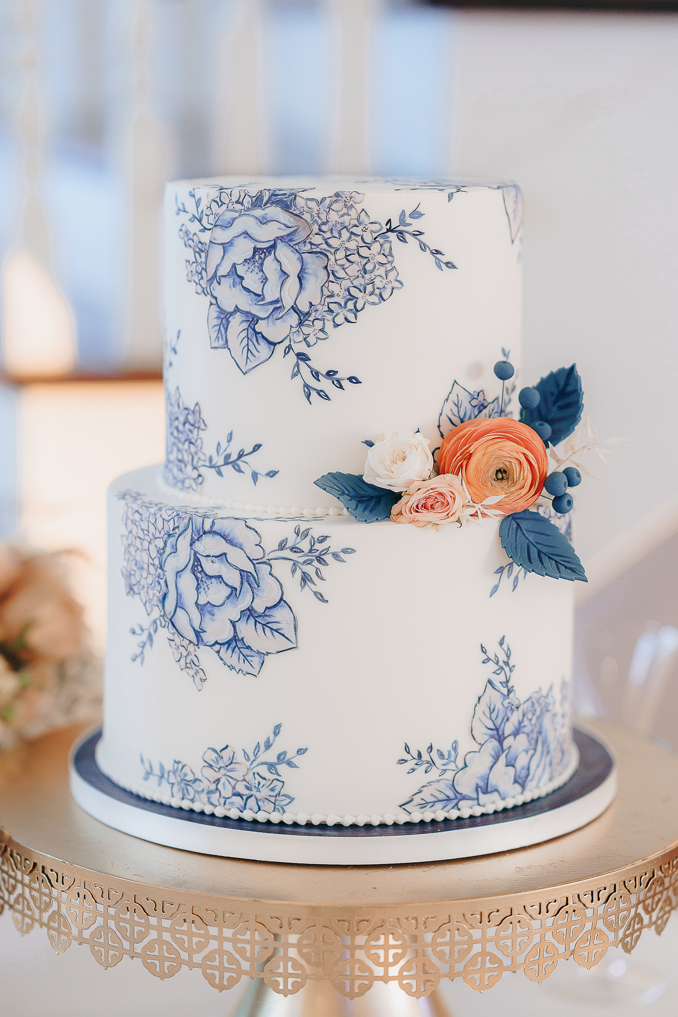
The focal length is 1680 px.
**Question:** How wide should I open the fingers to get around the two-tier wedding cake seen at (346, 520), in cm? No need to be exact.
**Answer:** Around 20 centimeters.

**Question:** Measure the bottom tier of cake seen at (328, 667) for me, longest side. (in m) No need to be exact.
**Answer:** Around 0.20 meters.

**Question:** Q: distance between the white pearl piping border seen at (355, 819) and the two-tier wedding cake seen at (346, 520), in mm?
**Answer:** Around 130 millimeters.

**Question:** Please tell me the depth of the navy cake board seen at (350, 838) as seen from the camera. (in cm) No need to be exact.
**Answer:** Around 72 centimeters.

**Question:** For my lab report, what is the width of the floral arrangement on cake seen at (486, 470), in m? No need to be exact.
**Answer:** Around 0.13 meters.

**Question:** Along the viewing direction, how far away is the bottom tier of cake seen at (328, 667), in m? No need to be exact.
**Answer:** Around 0.72 meters.

